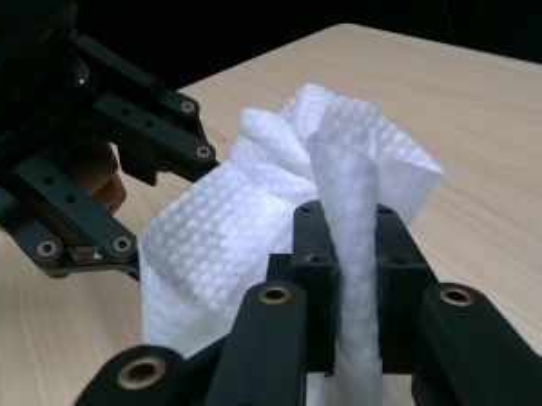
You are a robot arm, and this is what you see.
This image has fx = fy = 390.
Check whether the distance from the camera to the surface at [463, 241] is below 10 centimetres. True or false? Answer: false
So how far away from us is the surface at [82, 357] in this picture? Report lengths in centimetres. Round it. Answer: I'd estimate 24 centimetres.
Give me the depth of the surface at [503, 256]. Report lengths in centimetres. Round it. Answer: Depth: 23 centimetres.
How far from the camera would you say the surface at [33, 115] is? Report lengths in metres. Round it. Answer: Depth: 0.14 metres.
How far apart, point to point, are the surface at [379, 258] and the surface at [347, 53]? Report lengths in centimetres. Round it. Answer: My estimate is 49 centimetres.
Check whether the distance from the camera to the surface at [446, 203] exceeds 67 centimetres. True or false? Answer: false
